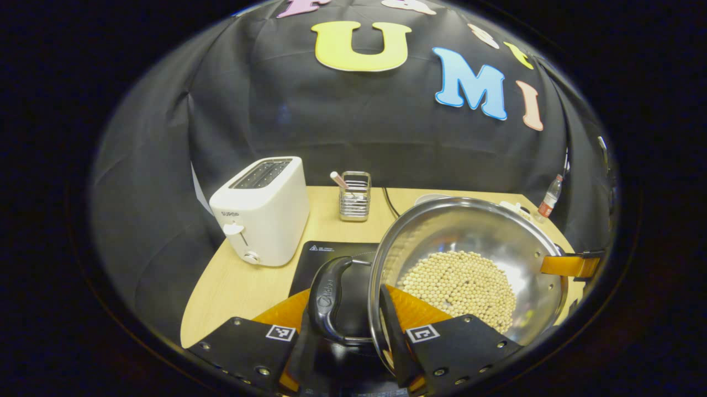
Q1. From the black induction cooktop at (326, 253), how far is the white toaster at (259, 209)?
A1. About 138 mm

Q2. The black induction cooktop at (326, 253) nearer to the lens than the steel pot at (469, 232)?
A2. No

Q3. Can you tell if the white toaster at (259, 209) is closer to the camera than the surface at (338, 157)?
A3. Yes

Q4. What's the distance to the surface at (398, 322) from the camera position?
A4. About 72 mm

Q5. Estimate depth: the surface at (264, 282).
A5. About 279 mm

